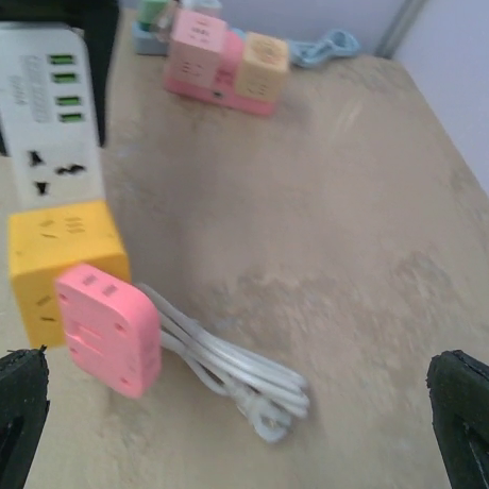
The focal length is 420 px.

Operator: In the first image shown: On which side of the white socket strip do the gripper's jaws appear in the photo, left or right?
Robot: right
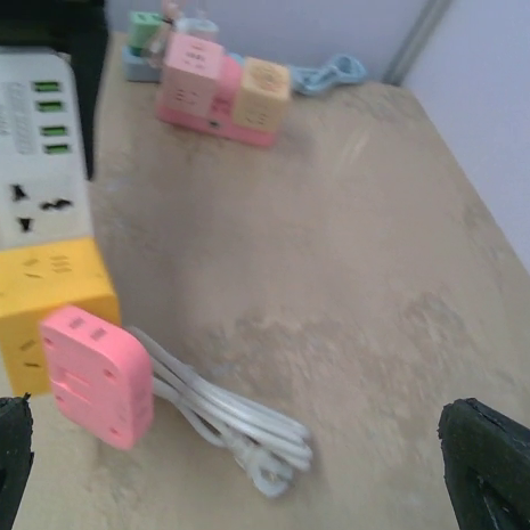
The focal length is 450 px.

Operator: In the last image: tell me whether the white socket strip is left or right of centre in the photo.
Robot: left
